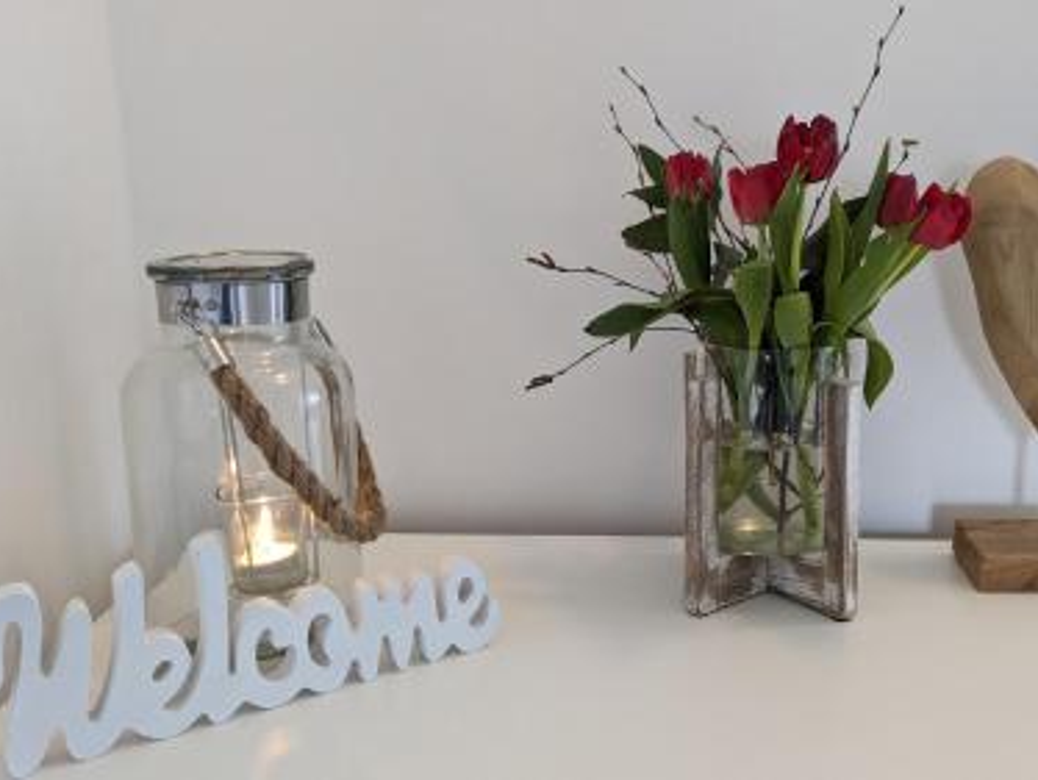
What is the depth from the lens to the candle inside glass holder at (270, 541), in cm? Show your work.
Edges: (270, 498), (270, 594)
Real size across the view: about 7.3 cm
Apparent size = 594 - 498 = 96 px
Focal length: about 1060 px
Distance from the camera = focal length * real size / apparent size = 1060 * 7.3 / 96 = 80.6 cm
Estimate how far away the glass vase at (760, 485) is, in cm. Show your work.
Edges: (827, 348), (827, 617)
Real size across the view: about 20.6 cm
Apparent size = 617 - 348 = 269 px
Distance from the camera = focal length * real size / apparent size = 1060 * 20.6 / 269 = 81.2 cm
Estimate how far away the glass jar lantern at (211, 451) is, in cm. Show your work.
Edges: (165, 257), (192, 635)
Real size across the view: about 29.1 cm
Apparent size = sqrt((192 - 165)^2 + (635 - 257)^2) = 379 px
Distance from the camera = focal length * real size / apparent size = 1060 * 29.1 / 379 = 81.4 cm
